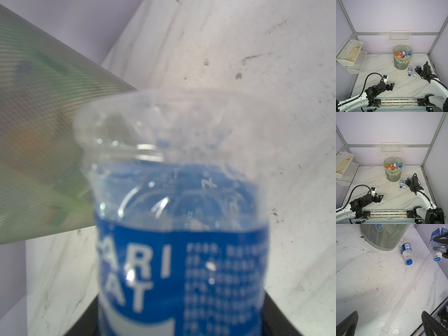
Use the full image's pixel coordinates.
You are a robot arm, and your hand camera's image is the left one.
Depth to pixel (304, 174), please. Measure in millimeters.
169mm.
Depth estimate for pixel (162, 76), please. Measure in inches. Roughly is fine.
12in.
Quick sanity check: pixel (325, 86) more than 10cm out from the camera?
Yes.
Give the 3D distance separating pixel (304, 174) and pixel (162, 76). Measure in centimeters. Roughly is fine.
25cm.
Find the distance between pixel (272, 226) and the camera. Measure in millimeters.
185mm.
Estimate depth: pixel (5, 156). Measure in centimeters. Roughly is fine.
15cm.
